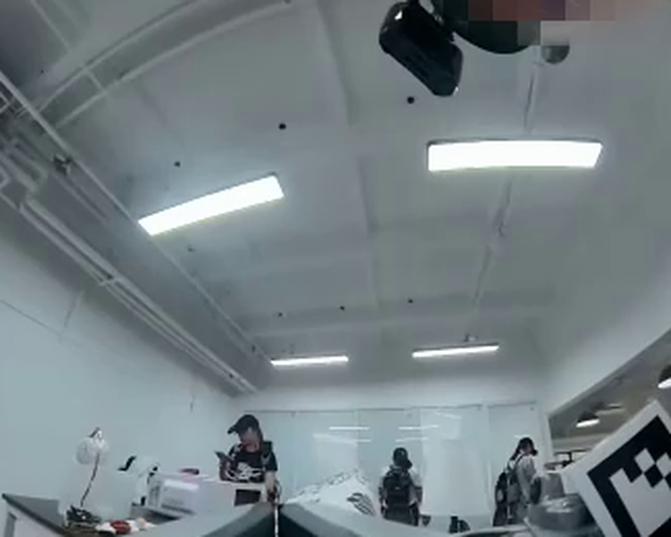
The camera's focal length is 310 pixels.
Of the two, the surface at x=460, y=245 and the surface at x=218, y=428, the one nearest the camera is the surface at x=460, y=245.
The surface at x=137, y=417 is at a depth of 9.8 ft.
In this image, the depth of the surface at x=545, y=210 is roughly 11.1 ft.
